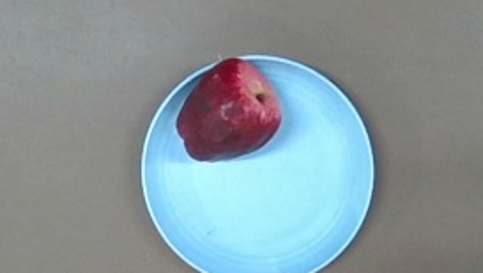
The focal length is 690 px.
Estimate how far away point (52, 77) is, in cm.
59.9
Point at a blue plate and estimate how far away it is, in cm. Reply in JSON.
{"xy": [273, 201], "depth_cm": 60.8}
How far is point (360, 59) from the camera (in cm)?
58.6
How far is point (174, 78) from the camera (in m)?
0.60
